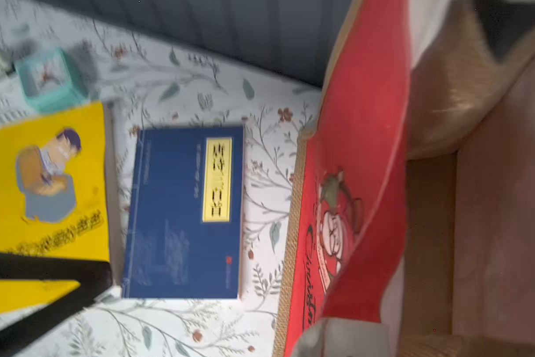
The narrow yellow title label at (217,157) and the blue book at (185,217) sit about 7.4 cm from each other.
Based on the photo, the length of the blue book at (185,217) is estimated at 18.1 cm.
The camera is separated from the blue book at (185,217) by 32.8 cm.
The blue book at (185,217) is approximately 12.7 cm in width.
